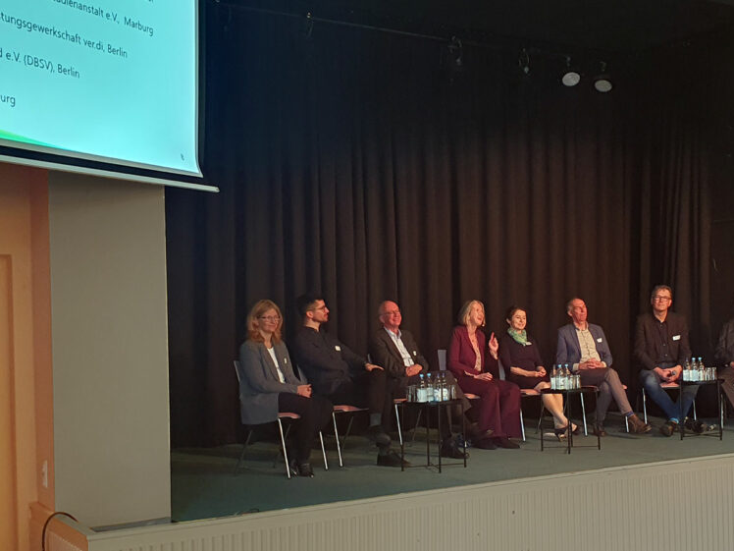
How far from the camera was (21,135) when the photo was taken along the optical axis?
3.32 metres

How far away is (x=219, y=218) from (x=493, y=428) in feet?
7.88

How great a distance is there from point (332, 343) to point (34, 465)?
2.32 m

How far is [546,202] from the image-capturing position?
8303mm

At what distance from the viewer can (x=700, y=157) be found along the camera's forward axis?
840 centimetres

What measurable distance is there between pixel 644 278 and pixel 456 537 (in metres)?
4.70

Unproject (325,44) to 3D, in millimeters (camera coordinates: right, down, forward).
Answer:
(-317, -1757, 7160)

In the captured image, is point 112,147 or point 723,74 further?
point 723,74

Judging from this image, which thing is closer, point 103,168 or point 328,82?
point 103,168

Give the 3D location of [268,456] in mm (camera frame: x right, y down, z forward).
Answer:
(-638, 1170, 6102)

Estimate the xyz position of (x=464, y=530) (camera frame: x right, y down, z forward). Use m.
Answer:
(0.48, 1.24, 4.56)

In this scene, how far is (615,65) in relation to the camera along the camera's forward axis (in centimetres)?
862

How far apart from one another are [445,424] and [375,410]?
1.83 ft

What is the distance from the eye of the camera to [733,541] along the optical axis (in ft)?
17.9

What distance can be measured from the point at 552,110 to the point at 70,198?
5341mm

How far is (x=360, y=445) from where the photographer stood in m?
6.53

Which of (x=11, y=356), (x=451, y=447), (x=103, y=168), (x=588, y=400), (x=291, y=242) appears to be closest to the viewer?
(x=103, y=168)

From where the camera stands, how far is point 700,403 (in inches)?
313

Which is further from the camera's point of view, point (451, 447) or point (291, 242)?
point (291, 242)

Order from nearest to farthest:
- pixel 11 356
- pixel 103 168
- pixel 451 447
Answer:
pixel 103 168, pixel 11 356, pixel 451 447

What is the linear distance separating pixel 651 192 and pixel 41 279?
6115mm

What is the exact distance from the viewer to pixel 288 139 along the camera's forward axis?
6.93 metres

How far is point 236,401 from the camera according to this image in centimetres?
669
